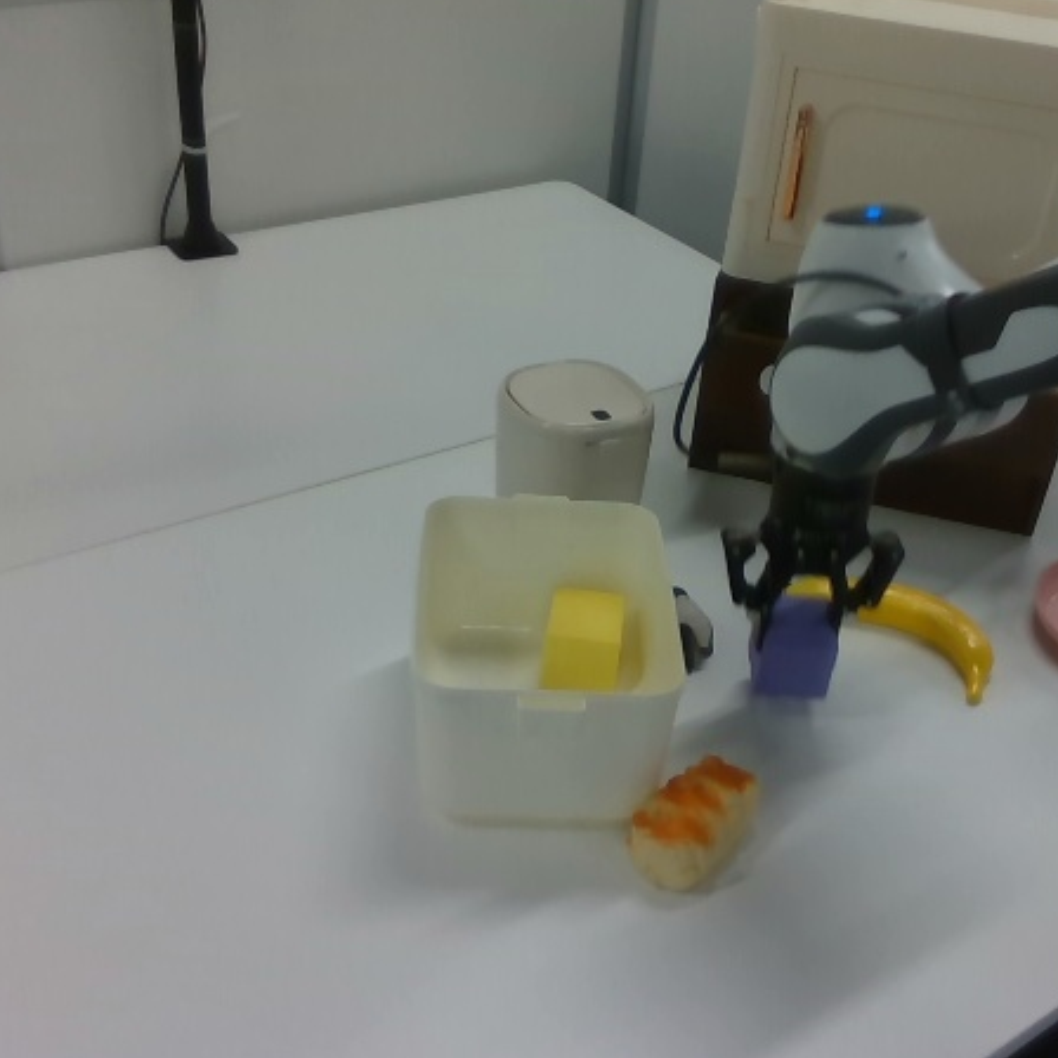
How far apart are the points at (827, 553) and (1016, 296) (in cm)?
35.4
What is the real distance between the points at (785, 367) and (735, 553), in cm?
23.1
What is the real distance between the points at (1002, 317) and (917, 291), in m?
0.165
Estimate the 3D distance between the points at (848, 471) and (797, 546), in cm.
20.6
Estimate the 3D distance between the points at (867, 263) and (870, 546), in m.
0.245
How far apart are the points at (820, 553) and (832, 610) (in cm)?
6.6
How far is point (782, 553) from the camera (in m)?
1.081
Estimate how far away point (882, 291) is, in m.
0.940
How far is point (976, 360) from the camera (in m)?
0.779
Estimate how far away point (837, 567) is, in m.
1.082
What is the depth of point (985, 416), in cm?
90.7
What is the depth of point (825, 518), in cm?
103.7
